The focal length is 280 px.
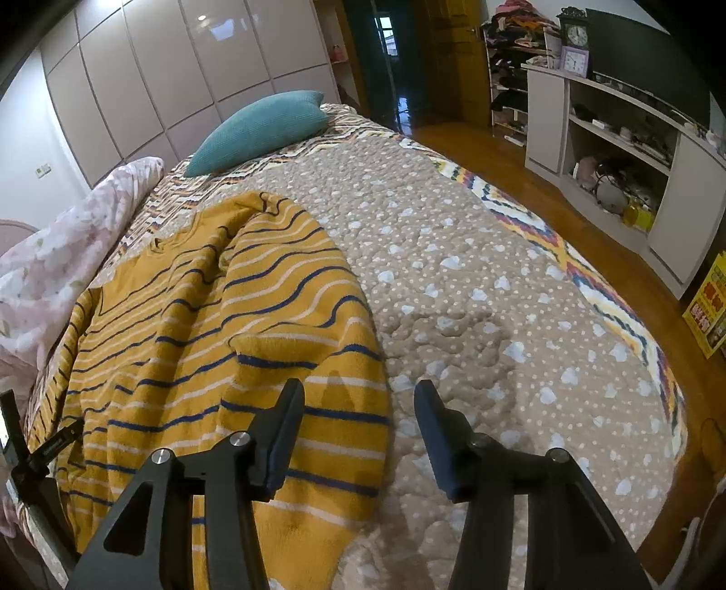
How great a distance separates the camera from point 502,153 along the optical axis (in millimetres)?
1437

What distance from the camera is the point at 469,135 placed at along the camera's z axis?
1.65 m

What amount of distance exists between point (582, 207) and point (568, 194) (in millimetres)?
126

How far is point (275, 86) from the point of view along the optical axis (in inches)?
56.58

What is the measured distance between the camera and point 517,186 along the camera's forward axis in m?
1.21

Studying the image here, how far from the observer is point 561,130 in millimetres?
937

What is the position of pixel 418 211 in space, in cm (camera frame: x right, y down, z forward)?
(4.8, -8.1, 21.2)

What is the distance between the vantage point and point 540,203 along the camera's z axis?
111.0 centimetres

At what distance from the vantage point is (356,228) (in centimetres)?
21.3

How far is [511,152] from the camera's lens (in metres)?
1.44

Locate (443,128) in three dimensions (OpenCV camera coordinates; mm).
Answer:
(678, -1451, 1782)

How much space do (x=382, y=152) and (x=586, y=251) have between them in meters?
1.12

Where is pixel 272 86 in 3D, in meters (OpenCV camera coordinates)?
(-0.608, -1.597, 1.420)

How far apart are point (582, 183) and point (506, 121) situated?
2.499 feet

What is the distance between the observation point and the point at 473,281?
0.16 meters

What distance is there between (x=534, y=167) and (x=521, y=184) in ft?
0.74
